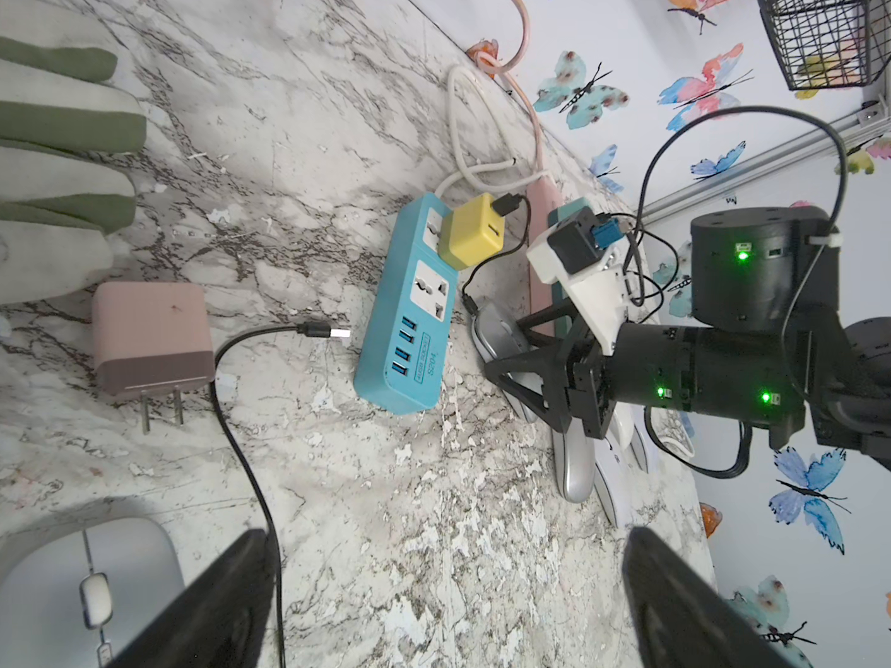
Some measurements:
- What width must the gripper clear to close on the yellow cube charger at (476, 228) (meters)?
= 0.053
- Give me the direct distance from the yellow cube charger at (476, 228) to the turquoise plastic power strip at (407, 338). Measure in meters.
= 0.088
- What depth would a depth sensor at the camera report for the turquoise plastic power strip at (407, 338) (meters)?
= 0.285
